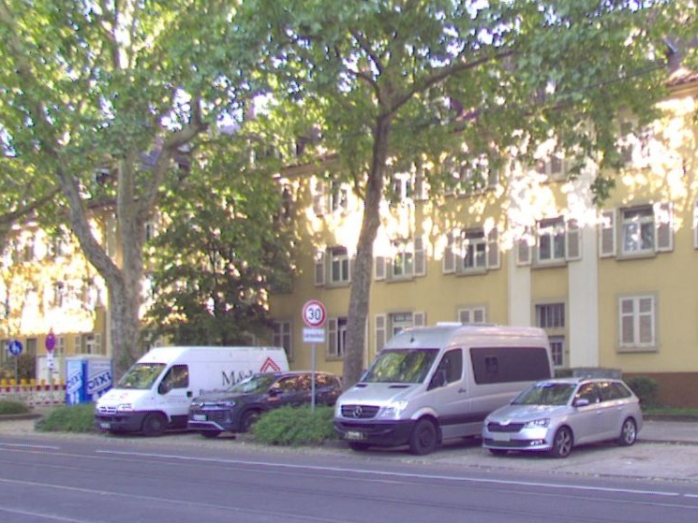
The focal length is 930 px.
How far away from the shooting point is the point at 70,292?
52923 millimetres

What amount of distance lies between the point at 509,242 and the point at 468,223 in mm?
2121

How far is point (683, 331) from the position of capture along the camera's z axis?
92.6ft

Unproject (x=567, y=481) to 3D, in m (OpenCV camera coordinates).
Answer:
(3.18, 3.09, 13.12)

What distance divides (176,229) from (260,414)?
65.3 feet

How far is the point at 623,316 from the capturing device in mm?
29668

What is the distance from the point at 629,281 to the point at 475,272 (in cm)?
638

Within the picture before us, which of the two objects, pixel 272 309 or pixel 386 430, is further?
pixel 272 309

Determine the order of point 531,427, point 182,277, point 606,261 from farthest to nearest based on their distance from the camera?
point 182,277, point 606,261, point 531,427

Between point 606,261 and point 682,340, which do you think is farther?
point 606,261

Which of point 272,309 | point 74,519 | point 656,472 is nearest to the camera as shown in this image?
point 74,519

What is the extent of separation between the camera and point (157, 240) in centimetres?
4111

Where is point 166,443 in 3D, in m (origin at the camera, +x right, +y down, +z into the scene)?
(-4.49, 4.45, 23.61)

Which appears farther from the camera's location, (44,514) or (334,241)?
(334,241)

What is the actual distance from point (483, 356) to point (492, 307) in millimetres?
13992

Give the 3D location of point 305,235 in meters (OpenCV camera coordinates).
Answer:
(-1.74, -1.04, 40.78)

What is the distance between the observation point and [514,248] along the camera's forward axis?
108 ft

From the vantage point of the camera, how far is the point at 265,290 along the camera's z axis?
126 ft

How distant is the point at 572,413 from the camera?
680 inches

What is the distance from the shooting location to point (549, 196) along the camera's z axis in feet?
105

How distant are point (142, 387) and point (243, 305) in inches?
722

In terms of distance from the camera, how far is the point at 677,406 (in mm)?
27975

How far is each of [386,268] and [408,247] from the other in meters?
1.17
